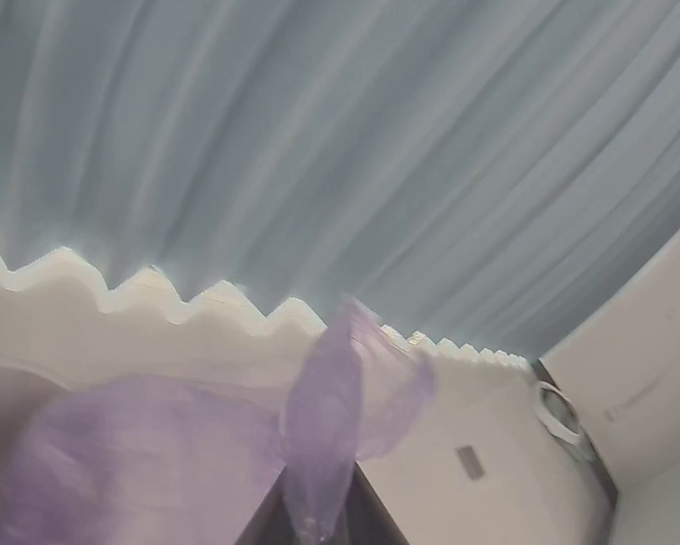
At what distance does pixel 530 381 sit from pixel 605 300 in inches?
26.08

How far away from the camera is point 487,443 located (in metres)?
1.074

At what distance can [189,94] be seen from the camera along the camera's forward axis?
0.399 m

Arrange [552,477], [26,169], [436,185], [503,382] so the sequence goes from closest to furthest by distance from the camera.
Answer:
[26,169] → [436,185] → [552,477] → [503,382]

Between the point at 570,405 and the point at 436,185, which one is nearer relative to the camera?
the point at 436,185

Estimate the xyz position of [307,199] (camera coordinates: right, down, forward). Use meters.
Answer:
(-0.065, -0.151, 0.677)

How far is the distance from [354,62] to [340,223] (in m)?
0.303

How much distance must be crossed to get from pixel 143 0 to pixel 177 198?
1.126 feet

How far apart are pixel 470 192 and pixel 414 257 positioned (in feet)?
0.726

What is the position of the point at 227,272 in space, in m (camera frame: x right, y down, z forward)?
(-0.266, -0.001, 0.763)

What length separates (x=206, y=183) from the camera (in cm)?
56.7

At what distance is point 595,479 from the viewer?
4.849 ft

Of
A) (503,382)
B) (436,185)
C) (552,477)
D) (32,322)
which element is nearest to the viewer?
(32,322)

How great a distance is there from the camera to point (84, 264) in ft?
1.905

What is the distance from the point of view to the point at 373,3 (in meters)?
0.400

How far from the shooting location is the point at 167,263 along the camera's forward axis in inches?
25.83

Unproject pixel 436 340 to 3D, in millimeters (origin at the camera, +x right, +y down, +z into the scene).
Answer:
(378, 262, 1266)

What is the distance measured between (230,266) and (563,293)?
1.435m

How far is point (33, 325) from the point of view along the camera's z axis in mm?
437

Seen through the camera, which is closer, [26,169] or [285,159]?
[26,169]

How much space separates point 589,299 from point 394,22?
174.6 cm

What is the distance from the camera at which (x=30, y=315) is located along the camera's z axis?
0.443 meters

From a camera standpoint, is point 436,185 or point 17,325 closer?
point 17,325
